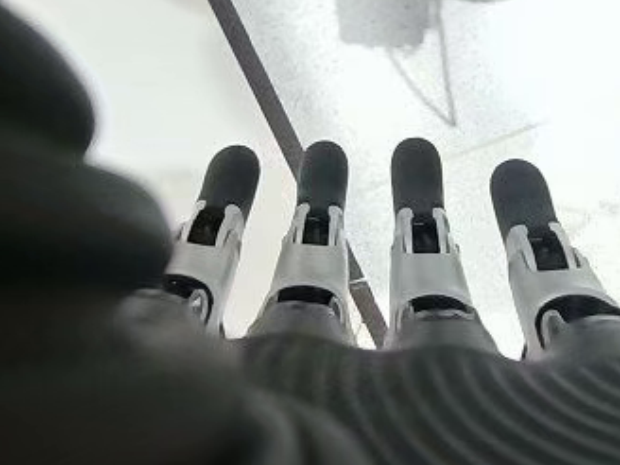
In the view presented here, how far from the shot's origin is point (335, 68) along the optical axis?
1.736ft

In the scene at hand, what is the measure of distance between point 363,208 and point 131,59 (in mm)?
277

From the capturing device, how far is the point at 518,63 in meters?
0.493

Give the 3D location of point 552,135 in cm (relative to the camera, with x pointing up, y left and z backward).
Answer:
(9.0, -22.3, -50.5)

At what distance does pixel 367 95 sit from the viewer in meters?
0.530

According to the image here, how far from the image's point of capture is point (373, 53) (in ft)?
1.697

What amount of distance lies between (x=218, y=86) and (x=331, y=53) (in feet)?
0.459

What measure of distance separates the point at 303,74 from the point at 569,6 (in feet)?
0.812

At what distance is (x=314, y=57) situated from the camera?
530mm

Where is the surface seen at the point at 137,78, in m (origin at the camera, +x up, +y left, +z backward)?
(0.100, 0.112, -0.358)

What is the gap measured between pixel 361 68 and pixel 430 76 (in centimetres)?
6.5

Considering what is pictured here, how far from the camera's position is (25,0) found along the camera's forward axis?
30.0 centimetres

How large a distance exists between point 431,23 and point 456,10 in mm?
24

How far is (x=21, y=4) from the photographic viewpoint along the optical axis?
296 mm

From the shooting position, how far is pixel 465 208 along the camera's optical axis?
53.9 cm

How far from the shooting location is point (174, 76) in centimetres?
39.3

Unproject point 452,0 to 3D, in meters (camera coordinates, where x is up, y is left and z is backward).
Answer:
(0.211, -0.129, -0.489)

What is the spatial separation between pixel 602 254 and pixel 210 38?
40.4cm
